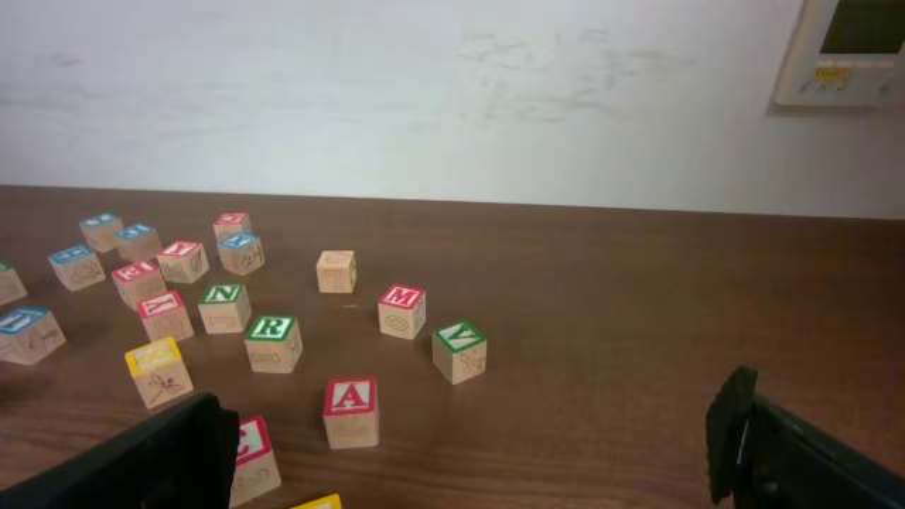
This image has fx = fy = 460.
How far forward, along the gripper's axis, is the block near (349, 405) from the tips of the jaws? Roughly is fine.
The gripper's remaining advance to be level with the block near (349, 405) is 142 millimetres.
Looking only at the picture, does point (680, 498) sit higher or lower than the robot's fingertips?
In the picture, point (680, 498) appears lower than the robot's fingertips.
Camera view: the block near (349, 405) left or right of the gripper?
With the gripper as reference, the block near (349, 405) sits to the left.
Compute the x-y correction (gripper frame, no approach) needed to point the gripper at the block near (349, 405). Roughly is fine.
To center the block near (349, 405) on the tool axis, the gripper moves 61 millimetres to the left and 128 millimetres down.
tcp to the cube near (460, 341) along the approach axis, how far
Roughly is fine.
For the fingertips to be even with the cube near (460, 341), the arm must advance 201 millimetres.
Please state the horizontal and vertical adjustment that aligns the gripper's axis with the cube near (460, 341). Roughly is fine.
To line the gripper up with the cube near (460, 341) in its own frame, it should move 7 millimetres to the right and 123 millimetres down.
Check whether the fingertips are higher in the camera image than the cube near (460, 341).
No.
